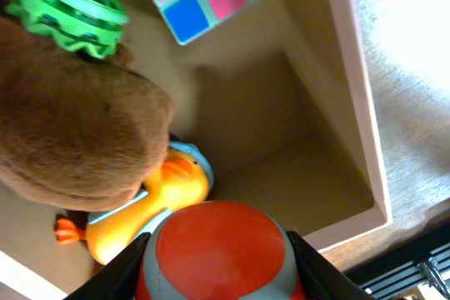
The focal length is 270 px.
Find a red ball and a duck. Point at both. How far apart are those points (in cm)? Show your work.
Red ball: pixel (218, 255), depth ≈ 7.1 cm
Duck: pixel (178, 186), depth ≈ 17.7 cm
Offset in the image plane ≈ 2.7 cm
Depth offset = 17.7 - 7.1 = 10.6 cm
Total distance = √(offset in the image plane² + depth offset²) = √(2.7² + 10.6²) = 10.9 cm
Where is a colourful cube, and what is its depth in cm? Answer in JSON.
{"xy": [192, 16], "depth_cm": 12.0}
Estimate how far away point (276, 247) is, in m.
0.076
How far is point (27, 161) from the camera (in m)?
0.114
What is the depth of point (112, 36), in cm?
13.8
